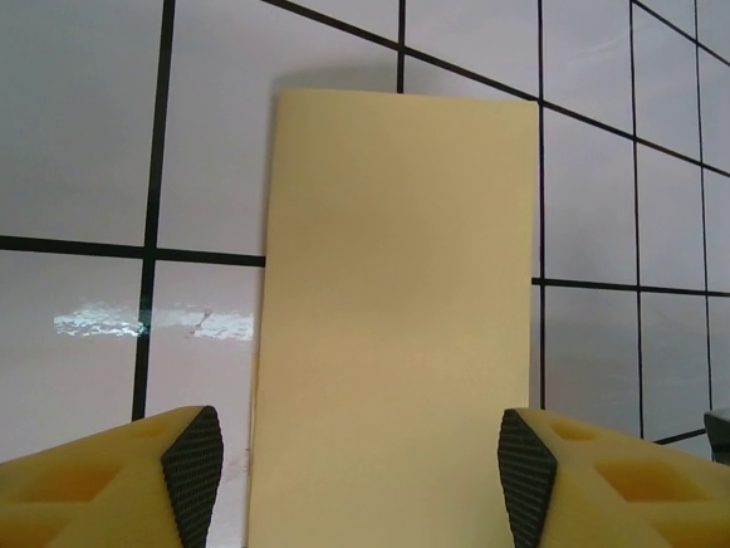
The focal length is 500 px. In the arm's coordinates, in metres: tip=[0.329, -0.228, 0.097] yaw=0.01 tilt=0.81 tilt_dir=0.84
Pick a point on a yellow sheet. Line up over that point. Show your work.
Yellow sheet: at (393, 366)
Where the gripper would land: (206, 374)
Error right in the picture ~ 0.064 m
Error up in the picture ~ -0.001 m
Picture right, in the arm's axes = (cos(yaw), sin(yaw)) = (cos(0.01), sin(0.01)) = (1.000, 0.010)
Picture up, in the arm's axes = (-sin(yaw), cos(yaw)) = (-0.010, 1.000)
Move = error right * picture right + error up * picture up = 0.064 * (1.000, 0.010) + (-0.001) * (-0.010, 1.000) = (0.064, 0.000) m
New position = tip + move = (0.329, -0.228) + (0.064, 0.000) = (0.393, -0.228) m
Length of the move = sqrt(0.064**2 + 0.000**2) = 0.064 m
Already lined up (within 0.02 m)? 0.064 >= 0.02, so no
